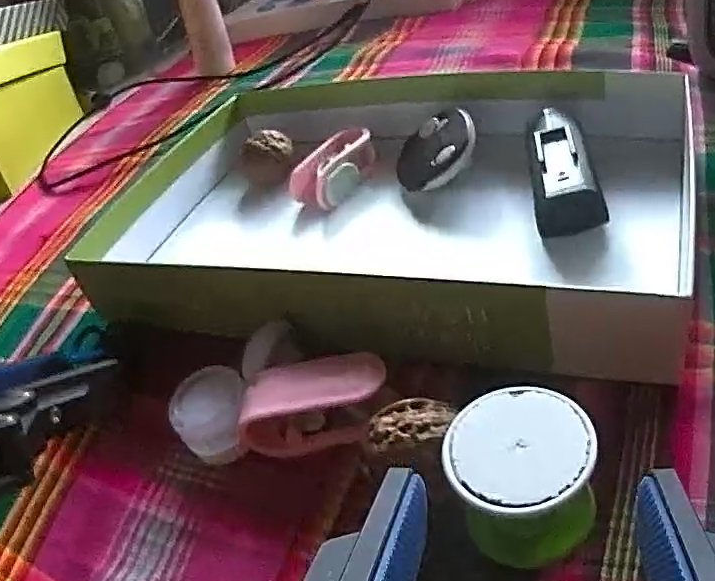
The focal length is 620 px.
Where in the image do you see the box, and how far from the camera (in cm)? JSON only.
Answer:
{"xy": [611, 326], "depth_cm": 15.2}

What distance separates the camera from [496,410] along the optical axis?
137 millimetres

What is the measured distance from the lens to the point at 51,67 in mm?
523

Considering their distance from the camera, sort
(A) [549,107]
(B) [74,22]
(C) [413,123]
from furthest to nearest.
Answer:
(B) [74,22], (C) [413,123], (A) [549,107]

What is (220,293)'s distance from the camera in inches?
8.32

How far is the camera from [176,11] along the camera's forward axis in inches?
25.90

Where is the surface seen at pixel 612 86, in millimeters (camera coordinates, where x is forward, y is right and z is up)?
(246, 109, 93)

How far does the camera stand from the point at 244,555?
6.44 inches

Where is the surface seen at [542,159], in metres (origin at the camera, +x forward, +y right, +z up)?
(0.226, 0.069, 0.051)

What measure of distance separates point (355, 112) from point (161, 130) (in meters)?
0.20

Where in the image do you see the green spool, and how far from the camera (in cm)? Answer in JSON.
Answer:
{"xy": [525, 474], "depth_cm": 12.2}

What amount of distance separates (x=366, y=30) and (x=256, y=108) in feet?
0.65

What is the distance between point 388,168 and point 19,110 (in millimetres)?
398

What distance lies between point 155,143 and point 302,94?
144 mm

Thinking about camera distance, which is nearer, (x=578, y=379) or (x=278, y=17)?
(x=578, y=379)

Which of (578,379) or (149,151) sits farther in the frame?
(149,151)

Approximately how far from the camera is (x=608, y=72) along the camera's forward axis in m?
0.24

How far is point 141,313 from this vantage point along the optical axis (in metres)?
0.25

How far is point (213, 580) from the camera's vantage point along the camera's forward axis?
0.16 metres
